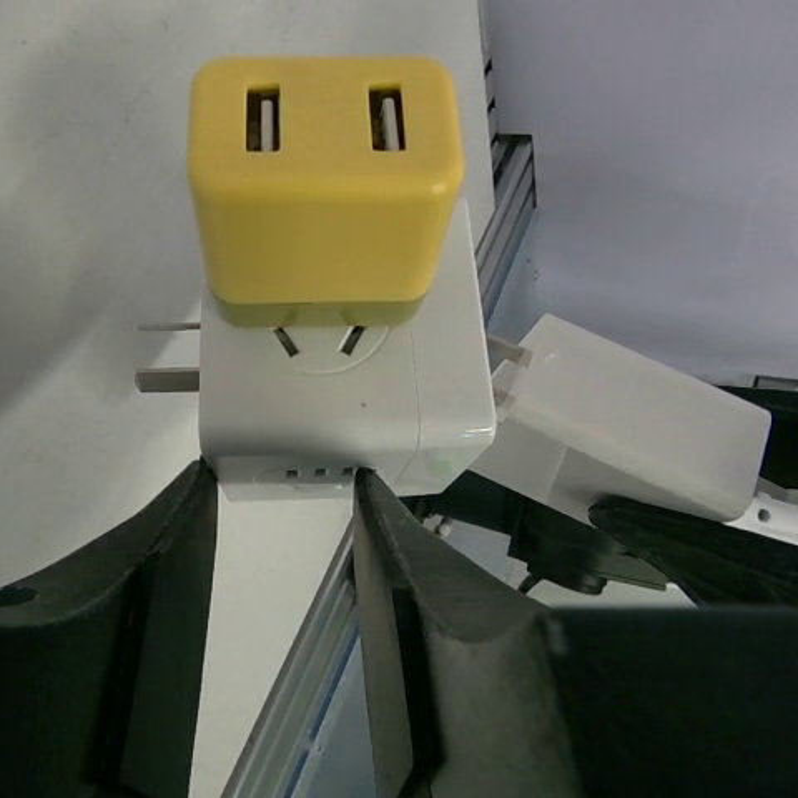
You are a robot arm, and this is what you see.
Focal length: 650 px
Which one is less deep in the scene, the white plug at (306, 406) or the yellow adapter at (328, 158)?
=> yellow adapter
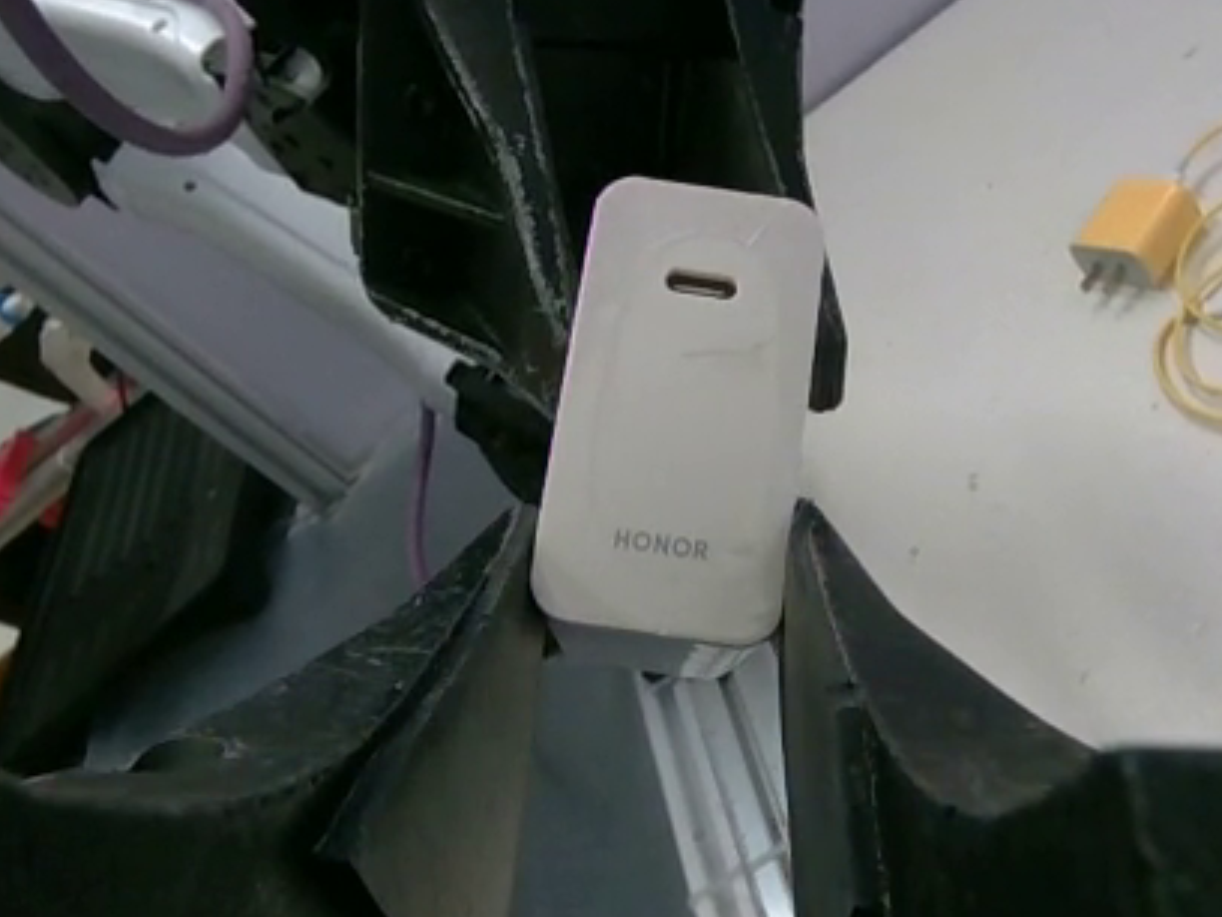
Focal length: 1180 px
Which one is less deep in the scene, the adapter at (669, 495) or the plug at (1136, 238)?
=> adapter
